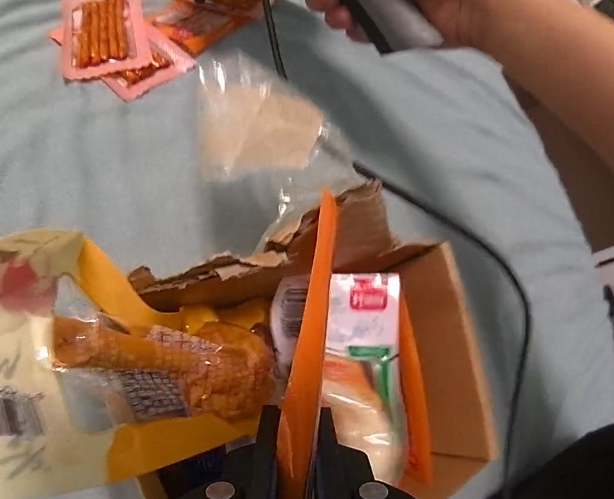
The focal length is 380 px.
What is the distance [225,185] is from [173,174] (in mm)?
32

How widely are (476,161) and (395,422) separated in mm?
320

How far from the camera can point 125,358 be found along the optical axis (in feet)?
0.32

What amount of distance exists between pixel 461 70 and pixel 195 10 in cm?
36.0

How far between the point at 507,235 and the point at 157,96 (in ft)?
1.12

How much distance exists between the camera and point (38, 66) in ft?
0.62

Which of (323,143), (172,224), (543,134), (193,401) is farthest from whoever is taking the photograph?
(543,134)

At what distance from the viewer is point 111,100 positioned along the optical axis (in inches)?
8.13

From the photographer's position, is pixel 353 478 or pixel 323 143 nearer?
pixel 353 478

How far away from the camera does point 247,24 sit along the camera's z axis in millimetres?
291

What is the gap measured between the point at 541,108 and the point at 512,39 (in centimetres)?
131.6

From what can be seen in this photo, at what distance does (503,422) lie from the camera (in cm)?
26.4

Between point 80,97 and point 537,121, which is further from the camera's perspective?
point 537,121

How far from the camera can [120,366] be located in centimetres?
9.6

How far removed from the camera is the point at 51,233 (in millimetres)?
83

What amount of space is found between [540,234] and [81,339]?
469 mm

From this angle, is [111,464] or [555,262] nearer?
[111,464]

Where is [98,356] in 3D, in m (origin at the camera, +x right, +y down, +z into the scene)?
(-0.059, 0.028, 0.091)

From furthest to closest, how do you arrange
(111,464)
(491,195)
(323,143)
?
(491,195) → (323,143) → (111,464)

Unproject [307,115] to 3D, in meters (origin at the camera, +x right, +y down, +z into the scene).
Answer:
(0.000, -0.055, 0.147)

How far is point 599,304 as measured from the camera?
462 mm

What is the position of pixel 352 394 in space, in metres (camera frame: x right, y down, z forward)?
(0.019, 0.058, 0.143)

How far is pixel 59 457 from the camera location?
61 mm
